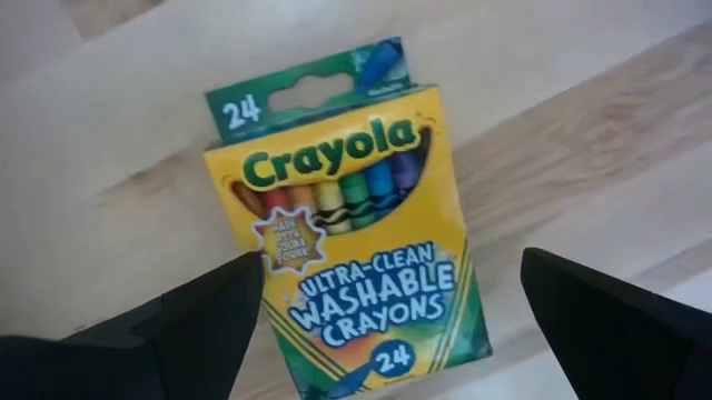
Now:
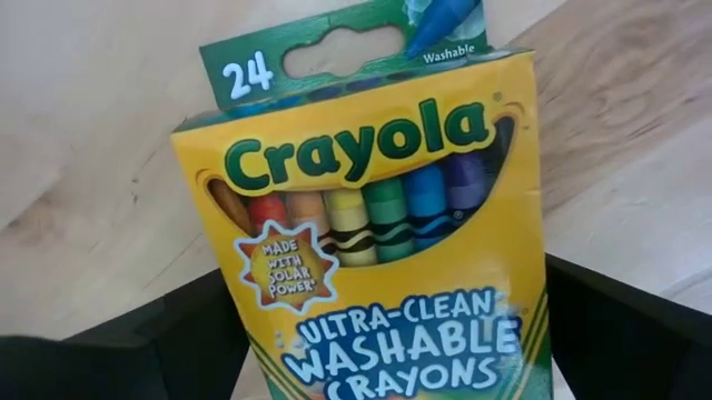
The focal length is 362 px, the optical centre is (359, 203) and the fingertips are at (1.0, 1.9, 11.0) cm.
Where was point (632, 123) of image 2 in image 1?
[605, 167]
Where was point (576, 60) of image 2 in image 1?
[578, 122]
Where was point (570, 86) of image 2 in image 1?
[573, 137]
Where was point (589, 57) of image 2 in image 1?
[584, 121]
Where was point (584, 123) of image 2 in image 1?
[579, 163]
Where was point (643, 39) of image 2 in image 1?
[617, 116]
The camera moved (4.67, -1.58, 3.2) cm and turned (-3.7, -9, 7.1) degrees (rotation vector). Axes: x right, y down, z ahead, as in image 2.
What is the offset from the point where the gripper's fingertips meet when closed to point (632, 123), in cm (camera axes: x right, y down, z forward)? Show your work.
Same point in image 1: (605, 167)
Lens distortion: small
With the camera's turn undone = (605, 167) rotated by (3.7, 9, -7.1) degrees = (693, 98)
Parallax in x = 693 − 632 = 61 px
Pixels from centre = 693 − 359 = 334 px
Depth = (focal length × move right − pixels from centre × move ahead) ÷ parallax = (362 × 4.67 − 334 × 3.2) ÷ 61 = (1690.54 − 1068.8) ÷ 61 = 621.74 ÷ 61 = 10.2 cm
Right of the camera = (x − centre x) × depth ÷ focal length = (632 − 359) × 10.2 ÷ 362 = 7.7 cm
Down from the camera = (y − centre y) × depth ÷ focal length = (123 − 203) × 10.2 ÷ 362 = -2.3 cm
From the fingertips = (right, down, depth) − fingertips = (7.7, -2.3, 10.2) − (1.0, 1.9, 11.0) = (6.7, -4.2, -0.8) cm
If I closed now, would that point be between the fingertips? no
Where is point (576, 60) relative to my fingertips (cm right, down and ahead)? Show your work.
Same point in image 1: (578, 122)
Lens distortion: small
With the camera's turn undone = (578, 122) rotated by (3.7, 9, -7.1) degrees = (655, 52)
Parallax in x = 655 − 576 = 79 px
Pixels from centre = 655 − 359 = 296 px
Depth = (focal length × move right − pixels from centre × move ahead) ÷ parallax = (362 × 4.67 − 296 × 3.2) ÷ 79 = (1690.54 − 947.2) ÷ 79 = 743.34 ÷ 79 = 9.4 cm
Right of the camera = (x − centre x) × depth ÷ focal length = (576 − 359) × 9.4 ÷ 362 = 5.6 cm
Down from the camera = (y − centre y) × depth ÷ focal length = (60 − 203) × 9.4 ÷ 362 = -3.7 cm
From the fingertips = (right, down, depth) − fingertips = (5.6, -3.7, 9.4) − (1.0, 1.9, 11.0) = (4.6, -5.6, -1.6) cm
If I closed now, would that point be between the fingertips? no
